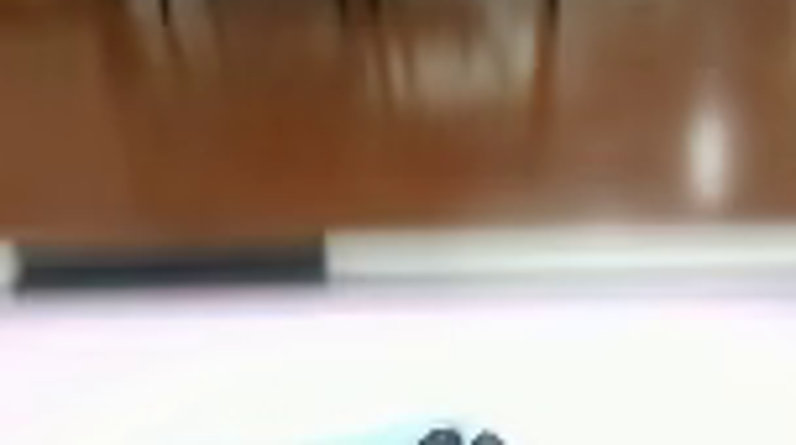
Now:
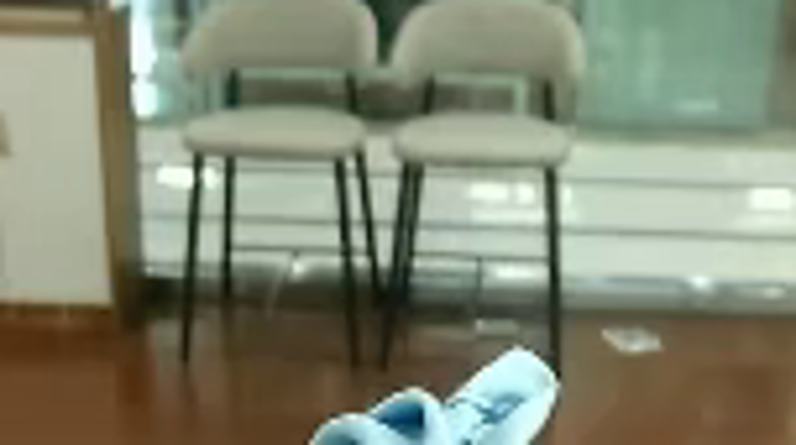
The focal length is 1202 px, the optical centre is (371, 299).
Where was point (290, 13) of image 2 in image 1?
out of view
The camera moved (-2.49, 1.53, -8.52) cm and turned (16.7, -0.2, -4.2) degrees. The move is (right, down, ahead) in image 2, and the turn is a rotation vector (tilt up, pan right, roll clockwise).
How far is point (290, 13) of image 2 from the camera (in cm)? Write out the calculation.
Same point in image 1: out of view, so can't triangulate
Depth ~ 300.0 cm
